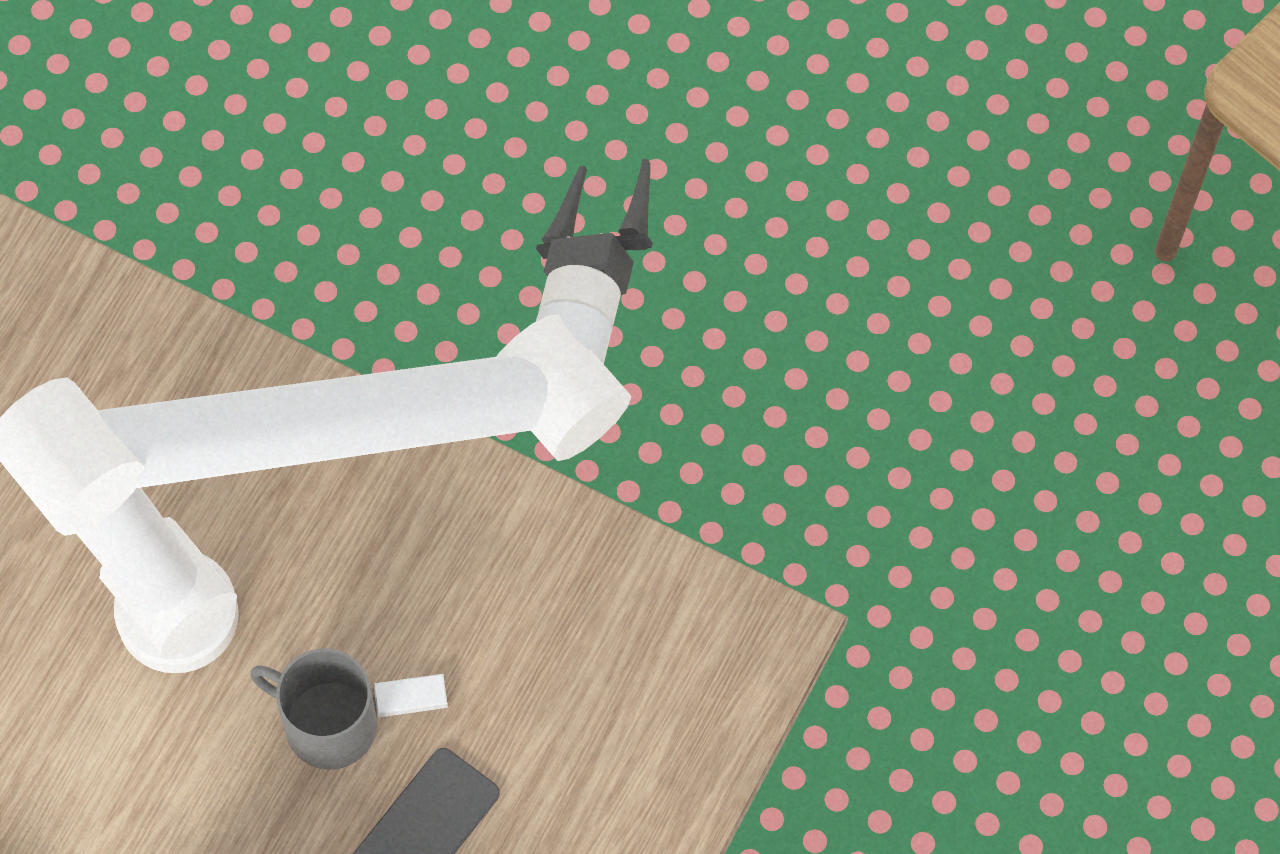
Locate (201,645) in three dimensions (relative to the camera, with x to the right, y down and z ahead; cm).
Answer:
(-41.9, 20.9, 354.6)

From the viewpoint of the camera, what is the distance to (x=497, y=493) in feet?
11.948

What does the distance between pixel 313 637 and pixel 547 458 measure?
1.046 meters

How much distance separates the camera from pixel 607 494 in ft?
15.038

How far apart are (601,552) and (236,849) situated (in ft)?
1.496

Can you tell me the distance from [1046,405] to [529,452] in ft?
2.128

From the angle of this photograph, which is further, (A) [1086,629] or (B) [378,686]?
(A) [1086,629]

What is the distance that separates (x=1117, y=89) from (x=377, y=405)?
1853 millimetres

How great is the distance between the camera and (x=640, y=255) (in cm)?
469.9

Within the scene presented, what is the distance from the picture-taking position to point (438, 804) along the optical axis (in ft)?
11.549

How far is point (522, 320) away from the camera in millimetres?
4665

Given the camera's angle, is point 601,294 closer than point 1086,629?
Yes

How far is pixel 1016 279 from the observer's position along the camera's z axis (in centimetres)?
469.4

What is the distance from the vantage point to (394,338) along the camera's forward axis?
4654 millimetres

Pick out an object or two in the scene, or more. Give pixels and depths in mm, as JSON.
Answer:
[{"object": "block", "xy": [410, 695], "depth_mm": 3551}]

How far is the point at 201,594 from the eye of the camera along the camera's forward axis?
3462mm

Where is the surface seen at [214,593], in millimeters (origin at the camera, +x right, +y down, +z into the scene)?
(-398, 156, 3467)

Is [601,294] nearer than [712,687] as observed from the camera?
Yes
